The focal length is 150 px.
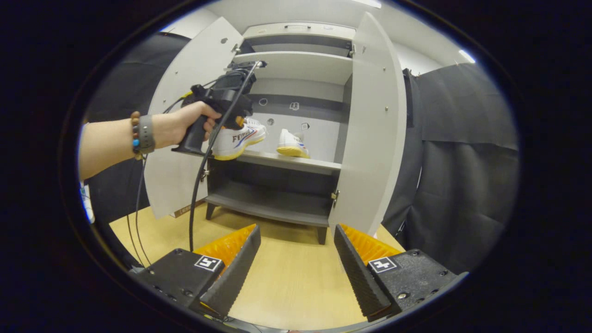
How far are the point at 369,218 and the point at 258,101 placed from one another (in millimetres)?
736

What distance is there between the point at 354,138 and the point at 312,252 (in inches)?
16.01

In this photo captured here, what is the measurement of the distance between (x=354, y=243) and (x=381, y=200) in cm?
9.4

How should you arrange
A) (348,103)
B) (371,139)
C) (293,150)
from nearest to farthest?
(371,139) → (293,150) → (348,103)

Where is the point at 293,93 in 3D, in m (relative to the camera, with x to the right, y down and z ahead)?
(-0.019, -0.428, 0.636)

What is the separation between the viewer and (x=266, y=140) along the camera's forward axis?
0.694 m

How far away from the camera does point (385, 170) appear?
17.2 centimetres

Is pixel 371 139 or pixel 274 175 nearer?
pixel 371 139

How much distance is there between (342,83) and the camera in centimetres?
58.3

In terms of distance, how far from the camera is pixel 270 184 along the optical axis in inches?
27.49

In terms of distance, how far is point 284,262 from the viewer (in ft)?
1.141

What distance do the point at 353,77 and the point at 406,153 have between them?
2.634ft

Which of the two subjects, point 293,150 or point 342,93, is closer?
point 293,150

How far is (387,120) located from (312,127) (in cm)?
51.2

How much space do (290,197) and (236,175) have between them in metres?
0.316

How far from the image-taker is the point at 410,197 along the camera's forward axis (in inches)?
34.66

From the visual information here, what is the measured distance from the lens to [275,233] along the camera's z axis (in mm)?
495

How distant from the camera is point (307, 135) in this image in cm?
67.2

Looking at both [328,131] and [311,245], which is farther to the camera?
[328,131]

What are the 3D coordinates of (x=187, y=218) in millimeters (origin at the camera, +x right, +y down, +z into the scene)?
(-450, 221, 449)

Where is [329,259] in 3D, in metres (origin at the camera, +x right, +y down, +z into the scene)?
(0.098, 0.315, 0.374)

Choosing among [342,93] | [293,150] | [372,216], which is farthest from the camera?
[342,93]

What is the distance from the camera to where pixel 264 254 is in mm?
372
